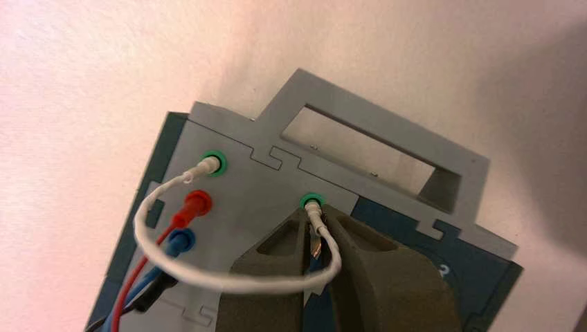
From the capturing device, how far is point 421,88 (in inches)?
9.32

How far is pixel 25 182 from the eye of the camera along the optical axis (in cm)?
23.5

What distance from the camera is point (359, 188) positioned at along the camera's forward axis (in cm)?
15.9

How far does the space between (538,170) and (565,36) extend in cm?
10.8

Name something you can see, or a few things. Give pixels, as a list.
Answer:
- white wire (238, 283)

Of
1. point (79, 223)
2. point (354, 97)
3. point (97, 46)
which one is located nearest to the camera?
point (354, 97)

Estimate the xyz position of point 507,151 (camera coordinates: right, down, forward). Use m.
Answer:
(0.180, -0.012, 0.249)

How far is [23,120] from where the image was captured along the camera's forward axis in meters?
0.23

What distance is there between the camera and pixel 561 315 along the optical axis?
0.917ft

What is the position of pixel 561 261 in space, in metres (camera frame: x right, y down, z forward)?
(0.244, 0.086, 0.269)

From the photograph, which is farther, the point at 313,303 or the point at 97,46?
the point at 97,46

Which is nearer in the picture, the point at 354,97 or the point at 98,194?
the point at 354,97

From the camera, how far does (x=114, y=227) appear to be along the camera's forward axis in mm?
244

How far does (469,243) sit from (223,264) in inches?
5.41

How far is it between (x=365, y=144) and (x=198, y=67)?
5.63 inches

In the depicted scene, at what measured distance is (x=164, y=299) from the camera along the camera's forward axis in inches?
6.45

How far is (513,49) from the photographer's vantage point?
0.23 metres

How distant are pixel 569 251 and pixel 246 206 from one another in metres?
0.30
